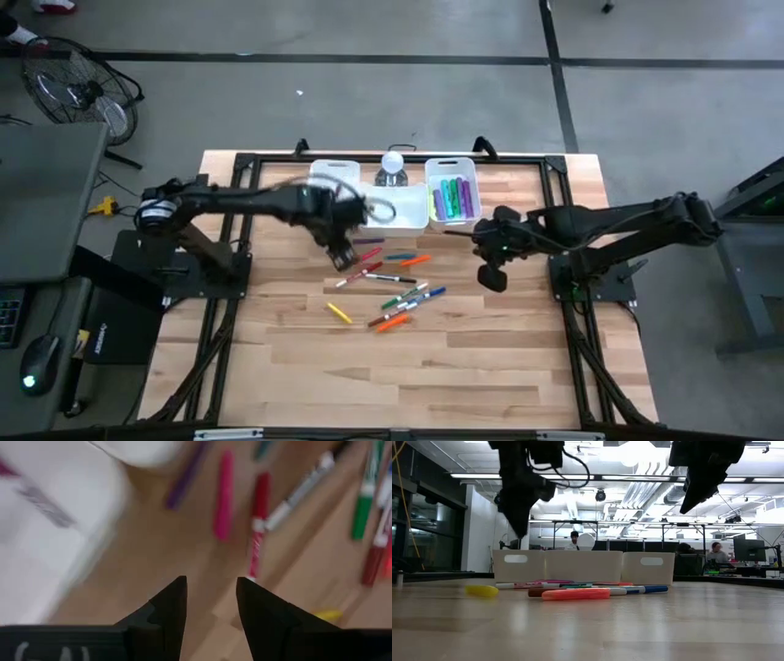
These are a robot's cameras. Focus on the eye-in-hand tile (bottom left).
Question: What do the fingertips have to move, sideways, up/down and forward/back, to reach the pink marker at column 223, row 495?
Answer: right by 15 mm, then up by 42 mm, then forward by 106 mm

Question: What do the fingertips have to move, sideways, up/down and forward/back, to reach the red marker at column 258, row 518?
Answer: right by 52 mm, then up by 19 mm, then forward by 107 mm

